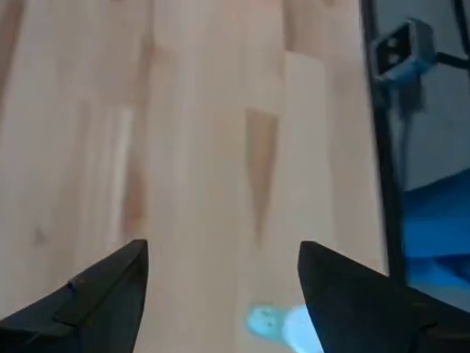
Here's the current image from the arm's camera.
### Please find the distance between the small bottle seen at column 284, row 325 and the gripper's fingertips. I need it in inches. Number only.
4.4

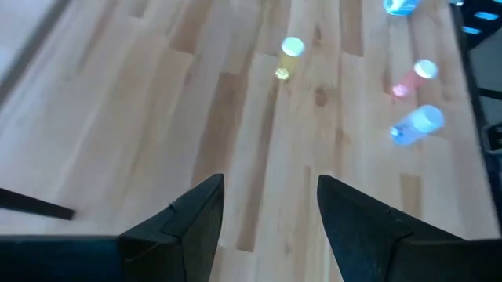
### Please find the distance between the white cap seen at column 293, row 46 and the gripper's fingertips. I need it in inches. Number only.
10.2

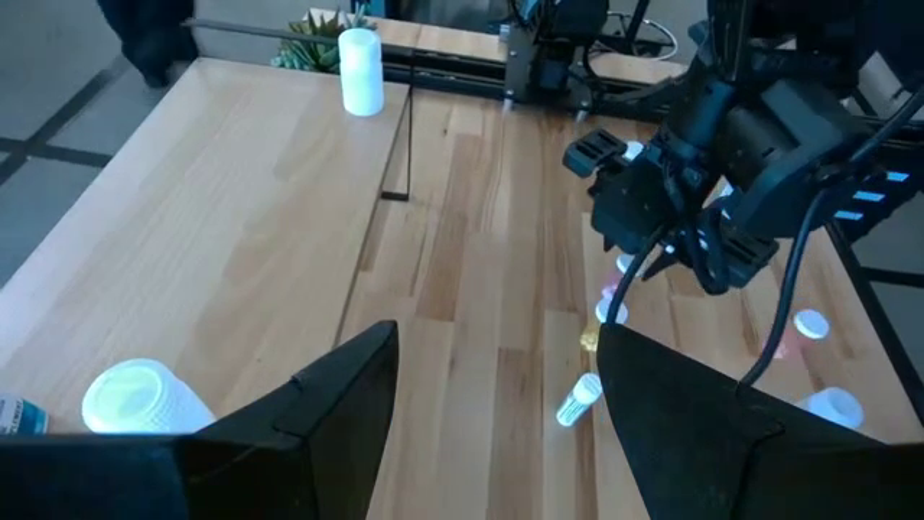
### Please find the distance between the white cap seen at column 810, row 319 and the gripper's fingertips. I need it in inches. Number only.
16.9

